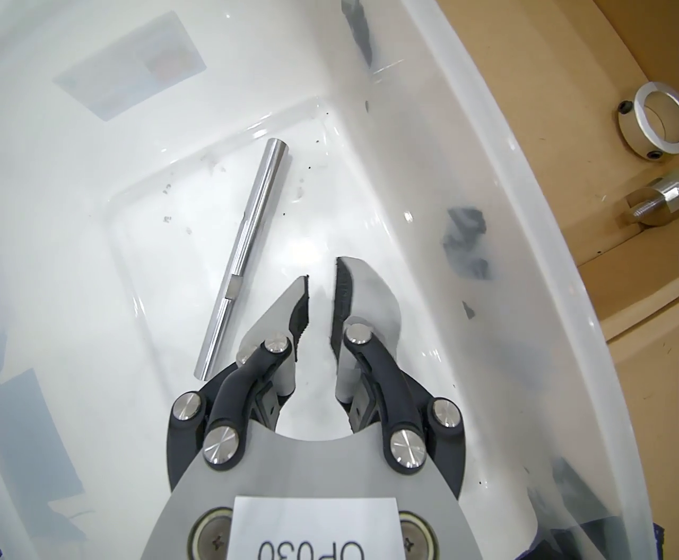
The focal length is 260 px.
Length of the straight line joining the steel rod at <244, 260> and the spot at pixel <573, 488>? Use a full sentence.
A straight line from the steel rod at <244, 260> to the spot at pixel <573, 488> would be 18.5 centimetres long.
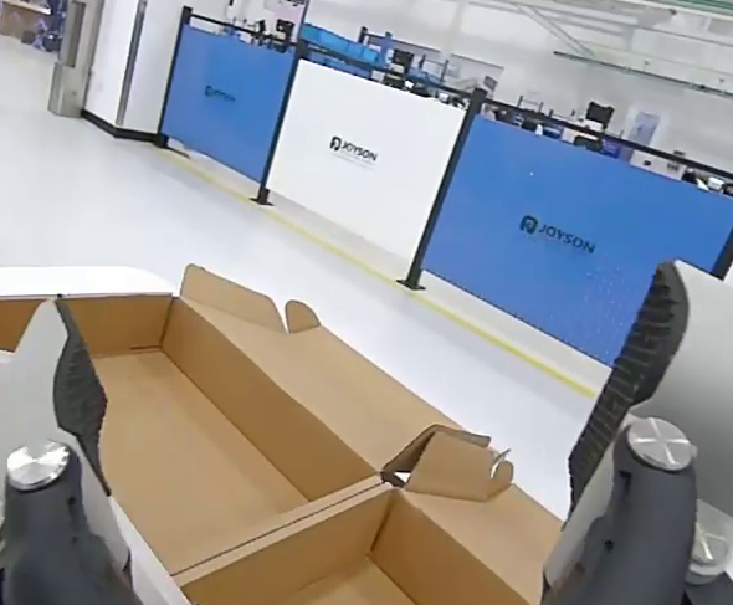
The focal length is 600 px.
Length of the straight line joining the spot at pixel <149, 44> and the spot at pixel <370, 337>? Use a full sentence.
A straight line from the spot at pixel <149, 44> to the spot at pixel <370, 337> would be 257.1 centimetres long.
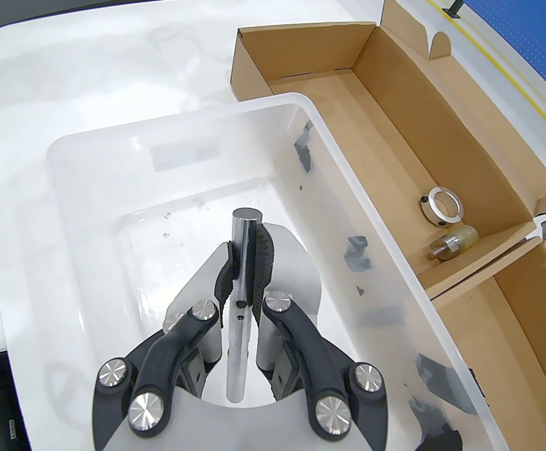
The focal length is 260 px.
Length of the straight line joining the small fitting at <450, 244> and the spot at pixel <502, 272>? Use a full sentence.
A straight line from the small fitting at <450, 244> to the spot at pixel <502, 272> would be 8.1 centimetres long.
